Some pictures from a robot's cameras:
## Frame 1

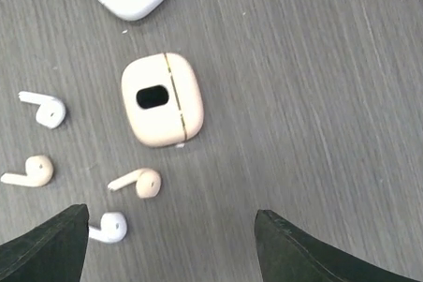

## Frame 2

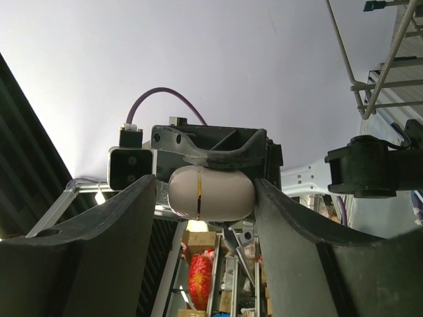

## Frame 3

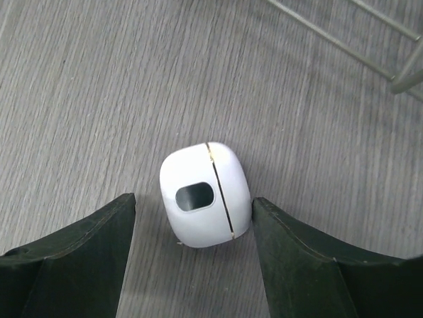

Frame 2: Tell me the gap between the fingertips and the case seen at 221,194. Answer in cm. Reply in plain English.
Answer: 2.4 centimetres.
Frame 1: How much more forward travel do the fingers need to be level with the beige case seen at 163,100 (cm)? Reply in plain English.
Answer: 8.3 centimetres forward.
